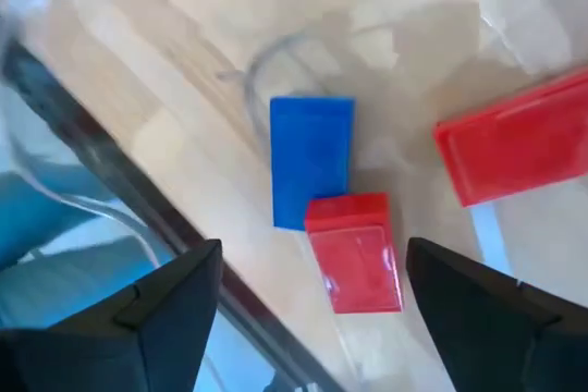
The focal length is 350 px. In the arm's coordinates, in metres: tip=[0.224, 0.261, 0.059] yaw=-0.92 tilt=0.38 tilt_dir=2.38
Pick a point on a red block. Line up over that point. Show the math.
Red block: at (554, 135)
Going straight down, the gripper lands at: (356, 190)
Gap right in the image ≈ 0.066 m
Gap up in the image ≈ 0.031 m
Image right, in the arm's axes = (cos(yaw), sin(yaw)) = (cos(-0.92), sin(-0.92)) = (0.606, -0.796)
Image up, in the arm's axes = (-sin(yaw), cos(yaw)) = (0.796, 0.606)
Move = gap right × image right + gap up × image up = 0.066 × (0.606, -0.796) + 0.031 × (0.796, 0.606) = (0.065, -0.034) m
Target = tip + move = (0.224, 0.261) + (0.065, -0.034) = (0.289, 0.227) m
Distance to move = √(0.065² + (-0.034)²) = 0.073 m
Already lined up (within 0.02 m)? 0.073 ≥ 0.02, so no
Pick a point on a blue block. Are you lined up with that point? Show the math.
Blue block: at (310, 119)
Going straight down, the gripper lands at: (356, 190)
Gap right in the image ≈ -0.022 m
Gap up in the image ≈ 0.028 m
Image right, in the arm's axes = (cos(yaw), sin(yaw)) = (cos(-0.92), sin(-0.92)) = (0.606, -0.796)
Image up, in the arm's axes = (-sin(yaw), cos(yaw)) = (0.796, 0.606)
Move = gap right × image right + gap up × image up = -0.022 × (0.606, -0.796) + 0.028 × (0.796, 0.606) = (0.009, 0.034) m
Target = tip + move = (0.224, 0.261) + (0.009, 0.034) = (0.233, 0.295) m
Distance to move = √(0.009² + 0.034²) = 0.035 m
Lined up (within 0.02 m)? 0.035 ≥ 0.02, so no
